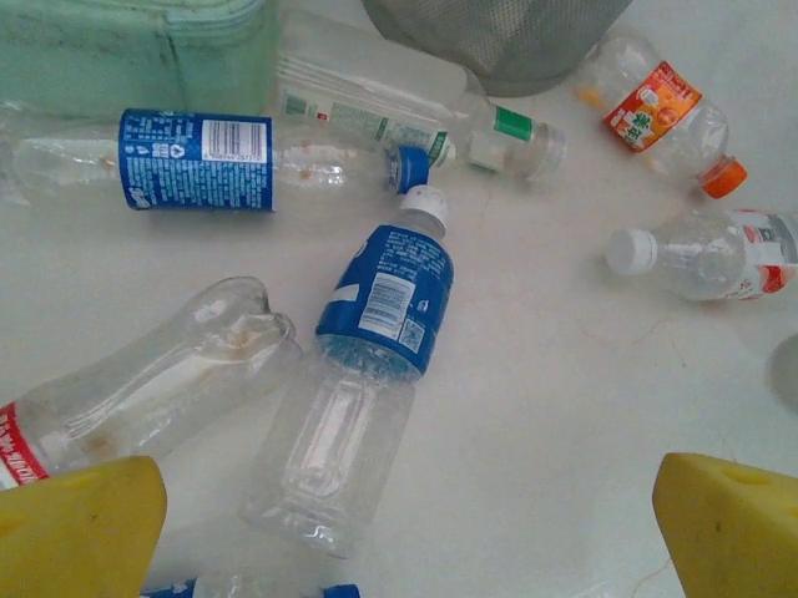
Would a small leftward shift of the gripper, as seen by the wrist camera, take it away from or toward the blue-labelled bottle at [322, 466]?
Toward
Does a band rising from the image's bottom edge touch the blue-labelled bottle at [322, 466] before it touches the blue cap at [408, 162]?
Yes
If you index the photo as a matrix with rows counted from the top, does the blue-labelled bottle at [322, 466] sit in a later row than the blue cap at [408, 162]?
Yes
